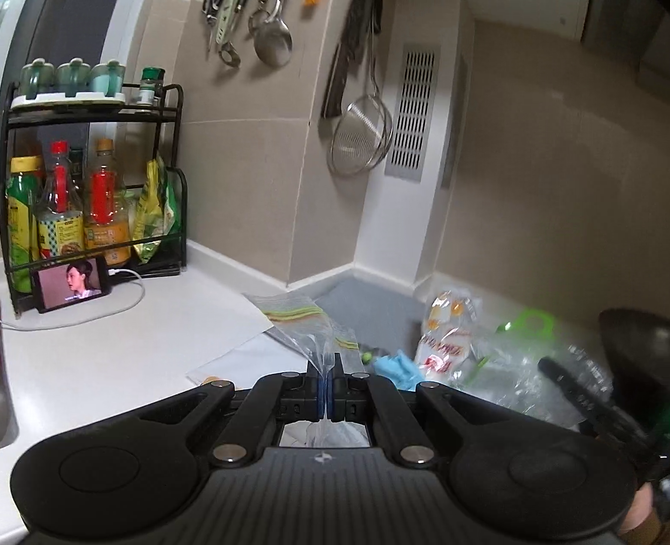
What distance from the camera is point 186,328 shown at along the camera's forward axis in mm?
460

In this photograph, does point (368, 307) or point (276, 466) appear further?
point (368, 307)

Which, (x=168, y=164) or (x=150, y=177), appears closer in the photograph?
(x=150, y=177)

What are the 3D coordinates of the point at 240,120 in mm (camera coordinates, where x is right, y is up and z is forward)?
(-170, 280, 518)

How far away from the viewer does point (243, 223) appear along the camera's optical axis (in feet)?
1.855

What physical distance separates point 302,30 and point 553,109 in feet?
1.816

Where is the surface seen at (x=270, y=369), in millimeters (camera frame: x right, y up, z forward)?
(-82, -123, 388)

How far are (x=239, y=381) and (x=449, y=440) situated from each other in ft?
1.074

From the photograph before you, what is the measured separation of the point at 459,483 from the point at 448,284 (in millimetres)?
746

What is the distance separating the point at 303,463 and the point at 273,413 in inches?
0.99

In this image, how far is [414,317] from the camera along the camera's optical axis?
0.587 meters

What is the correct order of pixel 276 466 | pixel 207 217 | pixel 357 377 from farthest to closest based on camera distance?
pixel 207 217 > pixel 357 377 > pixel 276 466

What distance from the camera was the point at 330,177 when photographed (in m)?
0.540

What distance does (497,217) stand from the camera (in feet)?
2.144

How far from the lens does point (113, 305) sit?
18.40 inches

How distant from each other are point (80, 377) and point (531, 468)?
1.487 ft

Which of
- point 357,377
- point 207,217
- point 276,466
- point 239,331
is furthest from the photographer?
point 207,217

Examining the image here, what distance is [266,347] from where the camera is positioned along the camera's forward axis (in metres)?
0.433

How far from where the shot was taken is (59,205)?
38.7cm

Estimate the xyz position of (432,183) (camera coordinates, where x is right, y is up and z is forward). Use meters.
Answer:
(0.191, 0.175, 0.587)

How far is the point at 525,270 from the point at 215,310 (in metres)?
0.659

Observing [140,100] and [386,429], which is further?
[140,100]

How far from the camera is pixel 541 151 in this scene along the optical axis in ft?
1.845
